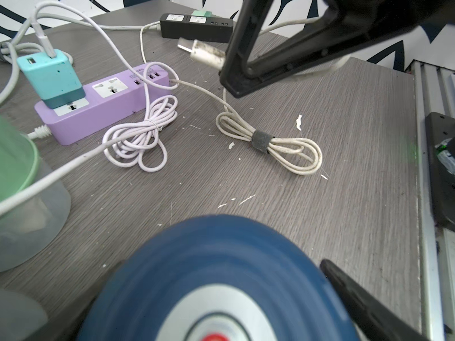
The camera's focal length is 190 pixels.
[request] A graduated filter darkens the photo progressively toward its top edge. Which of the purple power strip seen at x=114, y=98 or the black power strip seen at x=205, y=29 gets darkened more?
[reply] the black power strip
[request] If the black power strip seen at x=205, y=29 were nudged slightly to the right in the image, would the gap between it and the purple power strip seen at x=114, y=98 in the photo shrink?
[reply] no
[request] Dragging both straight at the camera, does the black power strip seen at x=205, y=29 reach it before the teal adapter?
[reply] no
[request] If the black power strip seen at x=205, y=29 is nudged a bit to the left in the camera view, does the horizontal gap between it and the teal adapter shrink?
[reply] yes
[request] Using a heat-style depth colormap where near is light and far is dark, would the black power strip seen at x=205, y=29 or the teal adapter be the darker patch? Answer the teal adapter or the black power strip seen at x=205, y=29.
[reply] the black power strip
